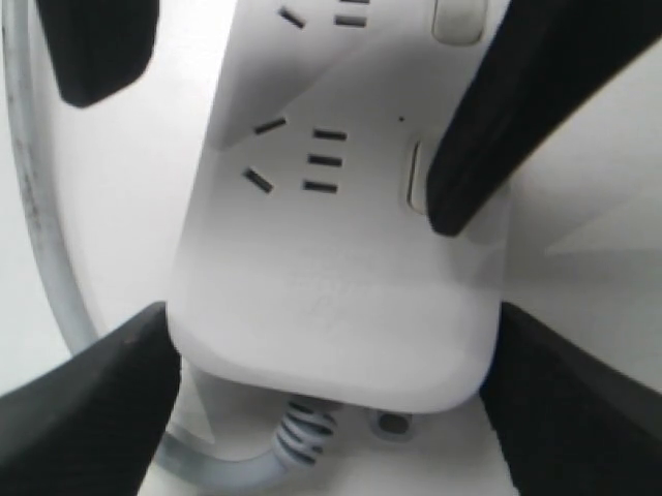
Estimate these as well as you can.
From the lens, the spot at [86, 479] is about 6.1 cm away.
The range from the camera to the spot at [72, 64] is 9.1 cm.
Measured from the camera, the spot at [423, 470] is 12.4 cm away.
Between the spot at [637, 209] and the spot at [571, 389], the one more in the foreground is the spot at [571, 389].
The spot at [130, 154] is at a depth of 15.0 cm.
